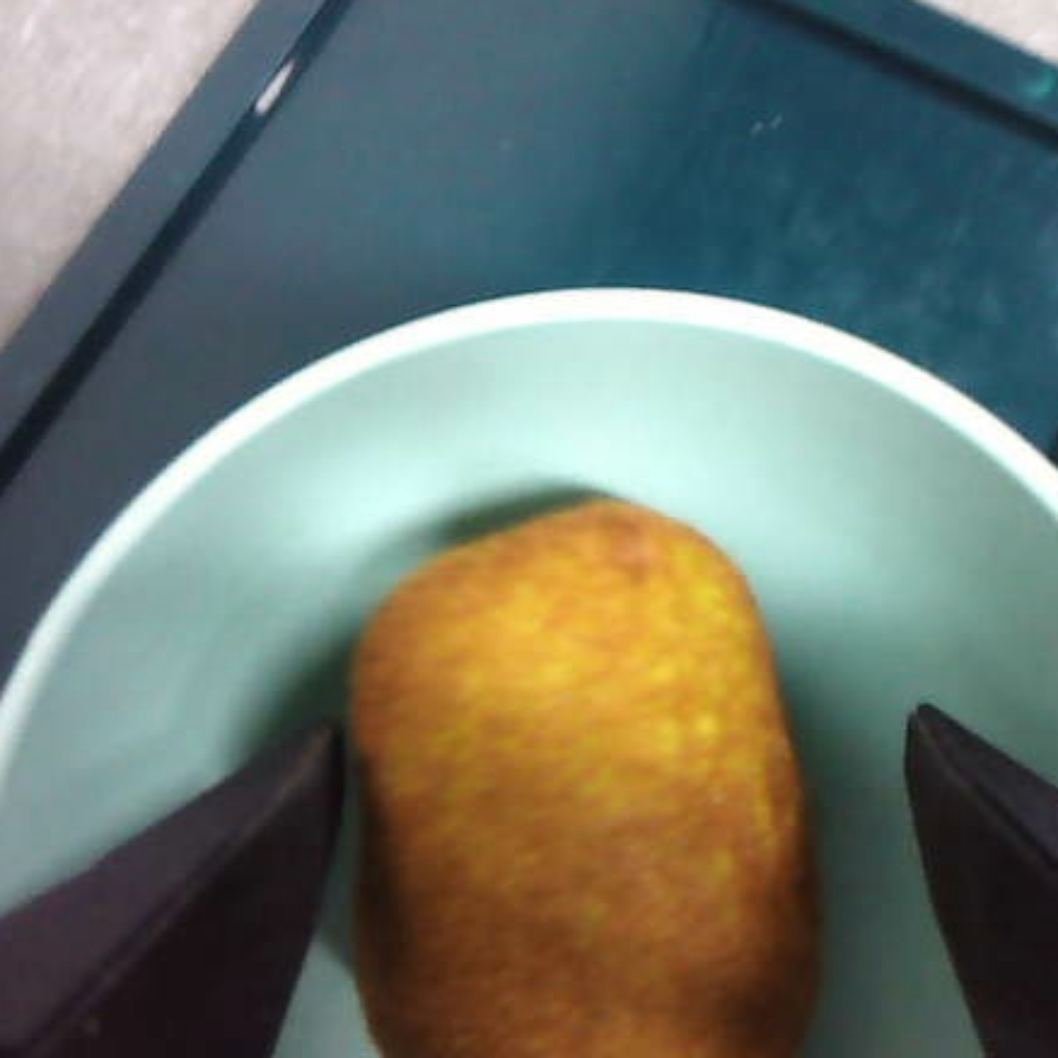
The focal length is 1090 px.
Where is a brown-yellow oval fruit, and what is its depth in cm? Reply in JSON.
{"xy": [590, 795], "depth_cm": 11.3}
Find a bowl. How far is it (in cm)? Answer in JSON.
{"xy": [805, 382], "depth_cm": 12.6}
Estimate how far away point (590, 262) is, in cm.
18.4
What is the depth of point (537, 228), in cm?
18.6
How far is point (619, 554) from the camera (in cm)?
12.8
